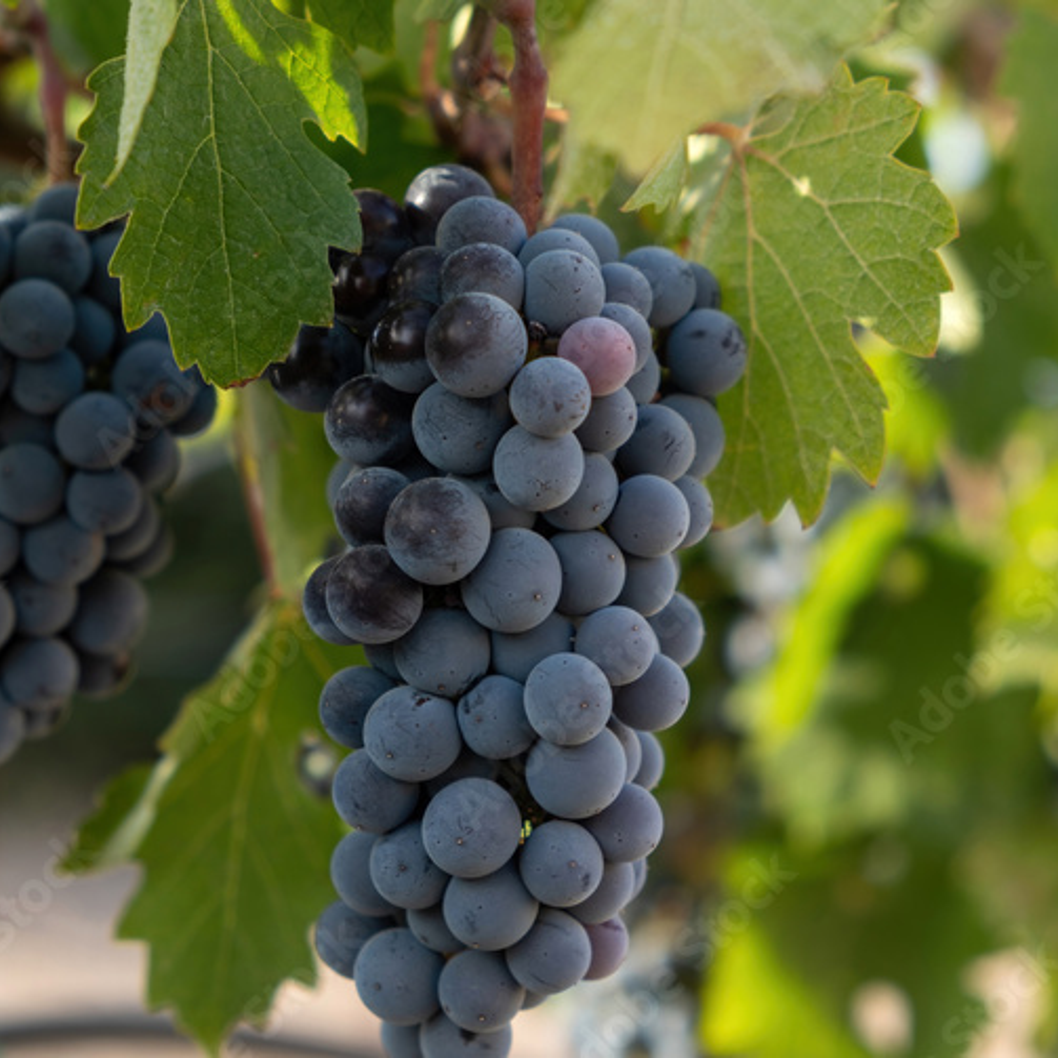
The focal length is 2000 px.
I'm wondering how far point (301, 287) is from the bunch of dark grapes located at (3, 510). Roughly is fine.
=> 120 mm
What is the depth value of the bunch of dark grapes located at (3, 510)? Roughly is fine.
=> 446 mm
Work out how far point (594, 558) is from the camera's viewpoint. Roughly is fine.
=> 362 mm
